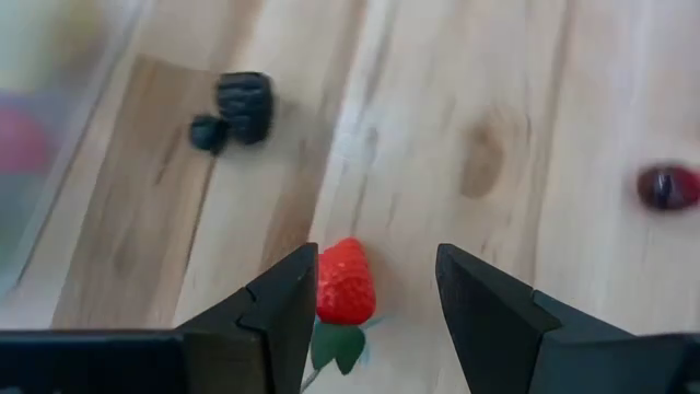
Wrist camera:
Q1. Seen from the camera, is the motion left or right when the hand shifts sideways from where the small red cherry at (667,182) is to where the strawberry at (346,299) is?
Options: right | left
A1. left

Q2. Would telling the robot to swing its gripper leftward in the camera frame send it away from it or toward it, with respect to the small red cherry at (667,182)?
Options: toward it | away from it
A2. away from it

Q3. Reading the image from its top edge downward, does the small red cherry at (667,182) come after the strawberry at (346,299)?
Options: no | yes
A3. no

